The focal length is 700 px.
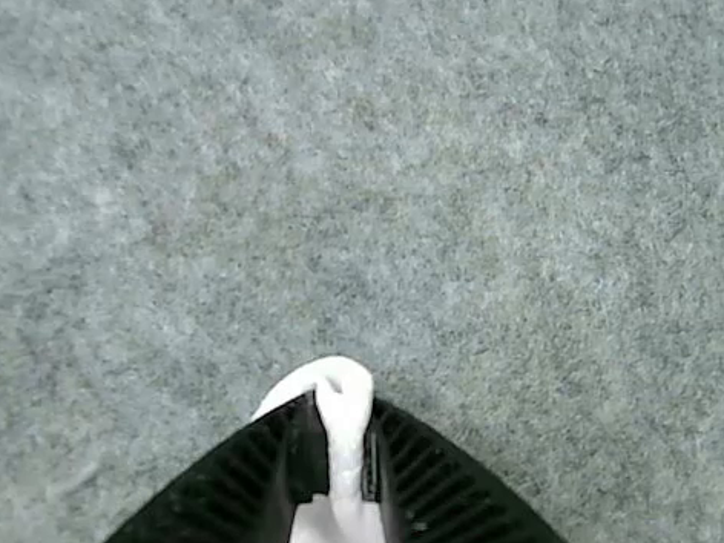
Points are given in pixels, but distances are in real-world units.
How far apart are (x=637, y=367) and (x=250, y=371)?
90mm

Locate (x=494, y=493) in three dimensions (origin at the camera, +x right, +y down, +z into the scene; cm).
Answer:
(1.9, 3.2, 9.9)

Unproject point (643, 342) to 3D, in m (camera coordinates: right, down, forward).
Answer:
(0.067, 0.017, 0.165)

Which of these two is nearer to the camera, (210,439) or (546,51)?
(210,439)

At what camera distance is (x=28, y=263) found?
13.9cm

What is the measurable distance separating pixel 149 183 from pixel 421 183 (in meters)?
0.06

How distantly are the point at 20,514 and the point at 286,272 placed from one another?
0.225 feet

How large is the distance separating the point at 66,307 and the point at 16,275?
11mm

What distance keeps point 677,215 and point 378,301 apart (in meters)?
0.08

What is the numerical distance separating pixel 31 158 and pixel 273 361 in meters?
0.06

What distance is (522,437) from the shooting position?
154 millimetres

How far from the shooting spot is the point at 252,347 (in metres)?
0.14

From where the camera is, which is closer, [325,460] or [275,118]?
[325,460]

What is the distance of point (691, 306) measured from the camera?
0.17 meters

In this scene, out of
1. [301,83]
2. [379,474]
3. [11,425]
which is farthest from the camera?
[301,83]

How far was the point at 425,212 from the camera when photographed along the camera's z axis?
6.23 inches

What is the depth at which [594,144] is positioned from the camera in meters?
0.17

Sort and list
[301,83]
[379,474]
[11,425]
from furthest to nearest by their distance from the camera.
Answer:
[301,83] > [11,425] > [379,474]

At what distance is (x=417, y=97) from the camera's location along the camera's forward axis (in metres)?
0.16

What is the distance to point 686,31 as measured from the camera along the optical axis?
0.595 ft

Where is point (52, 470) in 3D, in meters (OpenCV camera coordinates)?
(-0.059, 0.038, 0.133)

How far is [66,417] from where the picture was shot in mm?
135

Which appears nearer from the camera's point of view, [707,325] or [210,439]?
[210,439]
